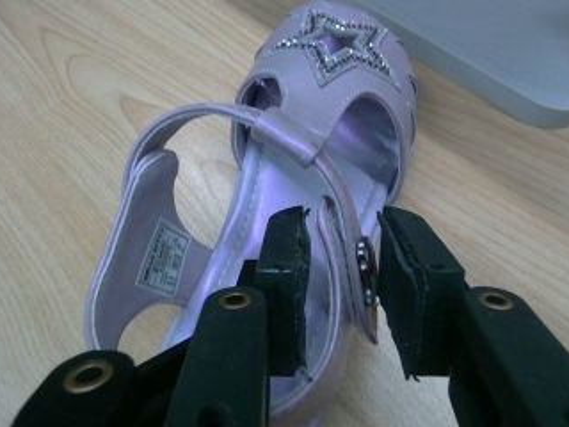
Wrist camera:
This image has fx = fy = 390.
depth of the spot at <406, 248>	0.079 meters.
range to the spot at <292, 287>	0.072 meters.
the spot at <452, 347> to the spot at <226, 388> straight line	0.043 meters.
